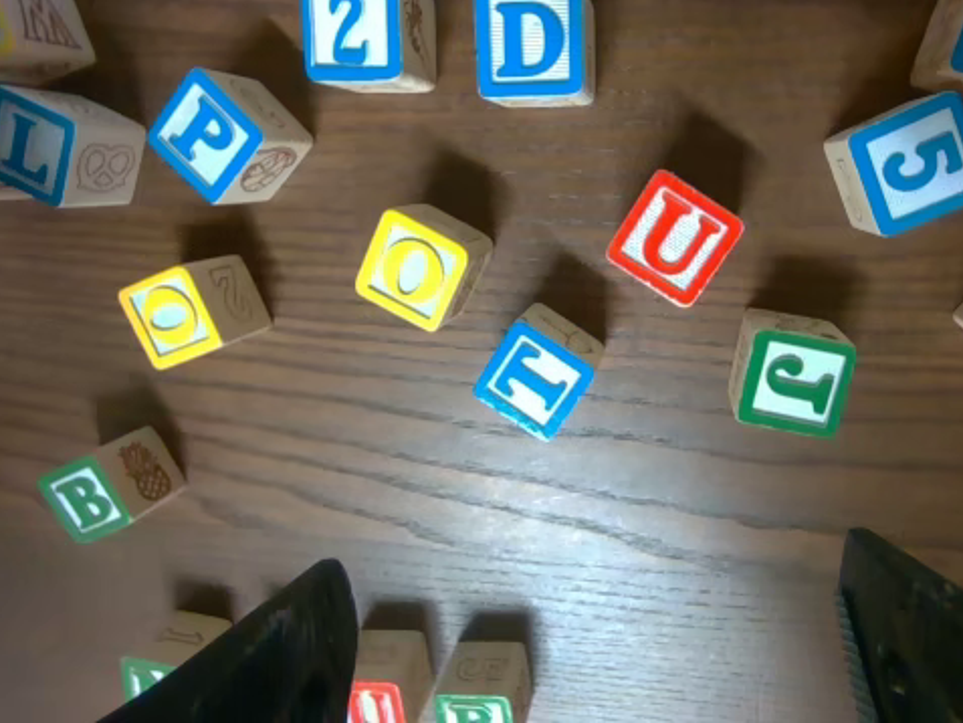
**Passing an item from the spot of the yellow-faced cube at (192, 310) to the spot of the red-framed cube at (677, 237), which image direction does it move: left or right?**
right

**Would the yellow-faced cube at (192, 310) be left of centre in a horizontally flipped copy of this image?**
no

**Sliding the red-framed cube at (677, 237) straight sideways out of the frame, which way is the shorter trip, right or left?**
right

